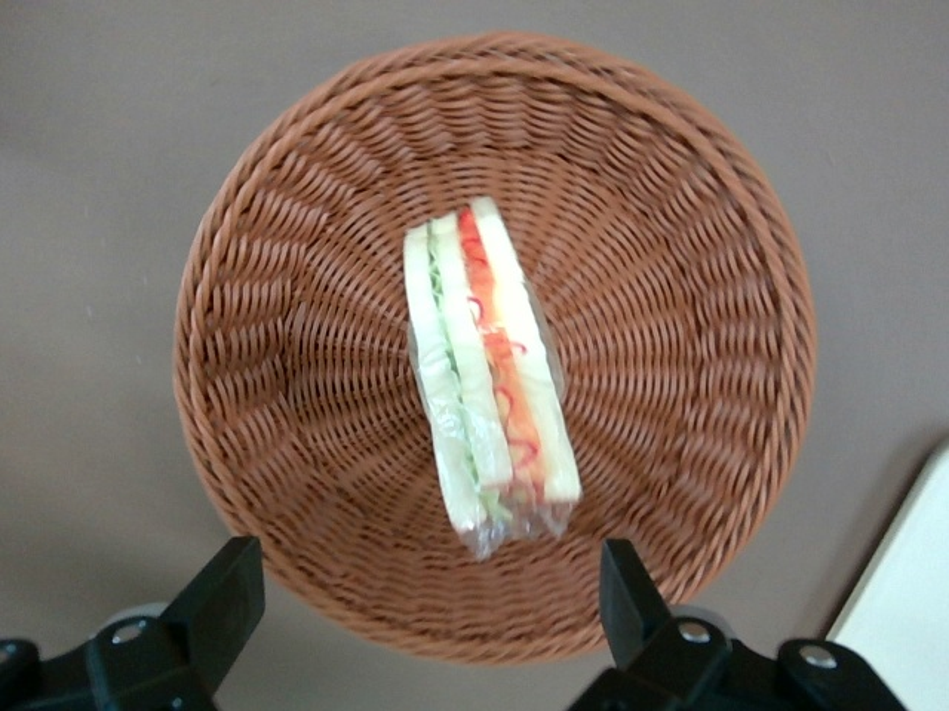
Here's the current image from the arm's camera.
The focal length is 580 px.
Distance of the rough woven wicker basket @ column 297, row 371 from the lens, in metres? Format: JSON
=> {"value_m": 0.307}
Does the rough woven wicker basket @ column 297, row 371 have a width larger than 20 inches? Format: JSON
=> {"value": false}
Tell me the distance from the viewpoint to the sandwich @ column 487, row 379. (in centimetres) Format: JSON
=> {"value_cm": 20.7}
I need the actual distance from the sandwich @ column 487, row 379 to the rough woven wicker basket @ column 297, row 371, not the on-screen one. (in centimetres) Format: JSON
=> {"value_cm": 14.2}
